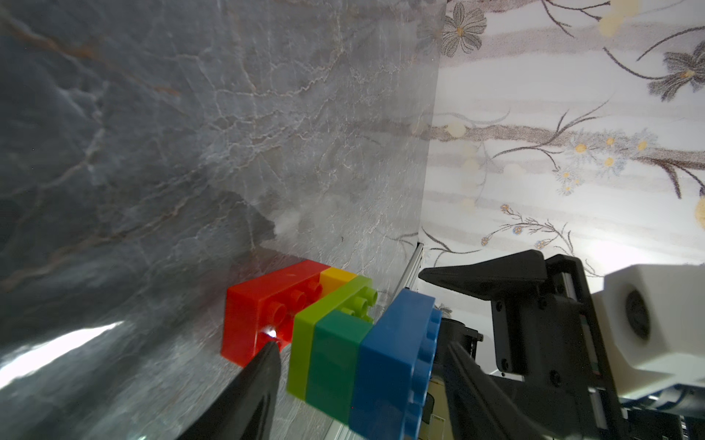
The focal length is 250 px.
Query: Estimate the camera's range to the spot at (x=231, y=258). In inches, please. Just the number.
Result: 4.3
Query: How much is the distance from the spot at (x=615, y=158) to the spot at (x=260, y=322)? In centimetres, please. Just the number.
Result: 77.0
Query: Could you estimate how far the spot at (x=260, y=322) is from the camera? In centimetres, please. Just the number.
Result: 10.5
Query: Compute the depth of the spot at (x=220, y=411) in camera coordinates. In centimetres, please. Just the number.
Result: 6.2
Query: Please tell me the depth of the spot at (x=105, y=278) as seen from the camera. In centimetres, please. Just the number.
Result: 6.9
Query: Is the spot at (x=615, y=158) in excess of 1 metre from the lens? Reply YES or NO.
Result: NO
